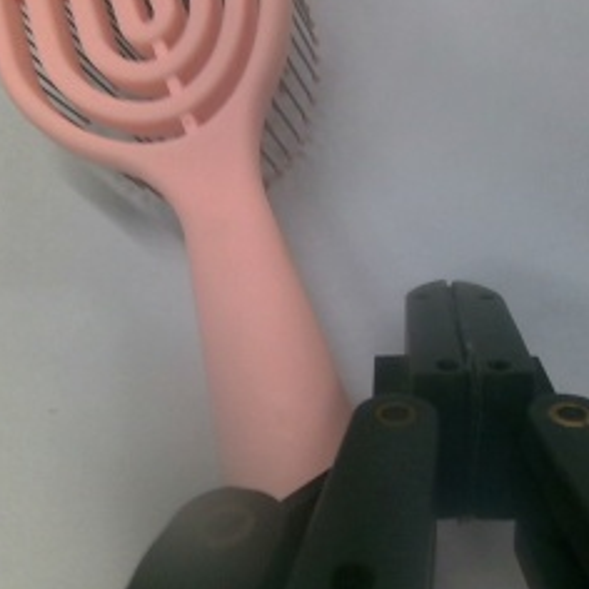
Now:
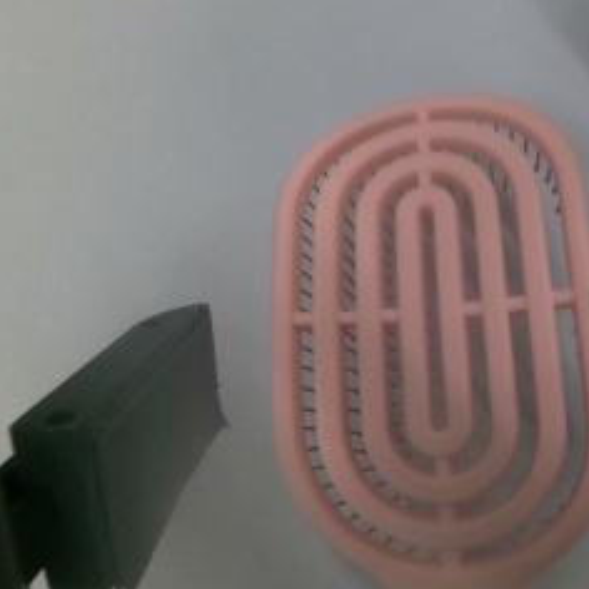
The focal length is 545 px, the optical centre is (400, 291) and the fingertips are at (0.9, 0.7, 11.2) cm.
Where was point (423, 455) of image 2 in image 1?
[141, 46]
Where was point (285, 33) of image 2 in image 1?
out of view
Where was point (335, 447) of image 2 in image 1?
[64, 71]
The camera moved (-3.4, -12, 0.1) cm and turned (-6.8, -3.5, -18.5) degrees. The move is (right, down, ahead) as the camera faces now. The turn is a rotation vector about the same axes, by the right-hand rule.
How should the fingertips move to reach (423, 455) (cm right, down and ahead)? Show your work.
Match in image 1: (141, 46)
Lens distortion: small
Without the rotation = (141, 46) rotated by (6.8, 3.5, 18.5) degrees = (268, -99)
Shift in y = -99 − 455 = -554 px
Pixels from centre = -99 − 291 = -390 px
Depth = (focal length × move down − pixels from centre × move ahead) ÷ shift = (545 × (-12) − (-390) × 0.1) ÷ (-554) = (-6540 − (-39)) ÷ (-554) = -6501 ÷ (-554) = 11.7 cm
Right of the camera = (x − centre x) × depth ÷ focal length = (423 − 400) × 11.7 ÷ 545 = 0.5 cm
Down from the camera = (y − centre y) × depth ÷ focal length = (455 − 291) × 11.7 ÷ 545 = 3.5 cm
From the fingertips = (right, down, depth) − fingertips = (0.5, 3.5, 11.7) − (0.9, 0.7, 11.2) = (-0.4, 2.8, 0.5) cm
Is that point where the fingertips would close? no
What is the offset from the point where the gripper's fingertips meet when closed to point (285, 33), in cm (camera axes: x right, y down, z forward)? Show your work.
Match in image 1: out of view, so can't triangulate
Depth by eye ≈ 18.4 cm
Right of the camera = (x − centre x) × depth ÷ focal length = (285 − 400) × 18.4 ÷ 545 = -3.9 cm
Down from the camera = (y − centre y) × depth ÷ focal length = (33 − 291) × 18.4 ÷ 545 = -8.7 cm
From the fingertips = (right, down, depth) − fingertips = (-3.9, -8.7, 18.4) − (0.9, 0.7, 11.2) = (-4.8, -9.4, 7.2) cm
Is that point where the fingertips would close? no
